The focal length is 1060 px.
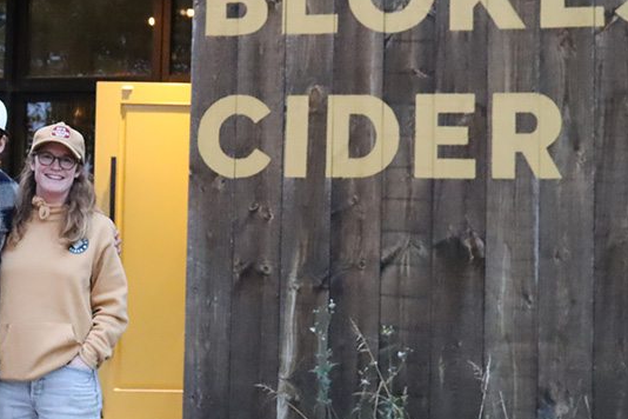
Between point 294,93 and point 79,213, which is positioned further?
point 294,93

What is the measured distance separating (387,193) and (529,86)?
84cm

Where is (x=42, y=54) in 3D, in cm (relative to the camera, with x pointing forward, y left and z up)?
(823, 213, 121)

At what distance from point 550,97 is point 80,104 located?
14.0 ft

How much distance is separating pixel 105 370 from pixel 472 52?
3455 millimetres

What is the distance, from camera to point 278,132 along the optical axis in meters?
5.28

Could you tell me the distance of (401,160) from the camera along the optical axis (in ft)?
16.8

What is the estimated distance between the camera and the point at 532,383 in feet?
16.3

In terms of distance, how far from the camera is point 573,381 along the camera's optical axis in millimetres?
4918

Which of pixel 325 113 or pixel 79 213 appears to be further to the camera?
pixel 325 113

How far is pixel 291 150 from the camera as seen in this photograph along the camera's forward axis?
5253mm

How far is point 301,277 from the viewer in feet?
17.2

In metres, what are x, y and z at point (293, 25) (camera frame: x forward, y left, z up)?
(5.27, 0.10, 0.92)

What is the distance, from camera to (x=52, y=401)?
11.6 feet

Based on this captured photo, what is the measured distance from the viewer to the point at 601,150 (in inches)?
193

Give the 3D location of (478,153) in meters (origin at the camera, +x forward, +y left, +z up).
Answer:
(5.03, -0.77, 0.27)

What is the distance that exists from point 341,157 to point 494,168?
0.74 metres

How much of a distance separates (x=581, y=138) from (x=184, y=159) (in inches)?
122

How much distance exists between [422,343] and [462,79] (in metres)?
1.26

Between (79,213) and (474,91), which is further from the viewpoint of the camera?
(474,91)

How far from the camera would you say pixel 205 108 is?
5.39m
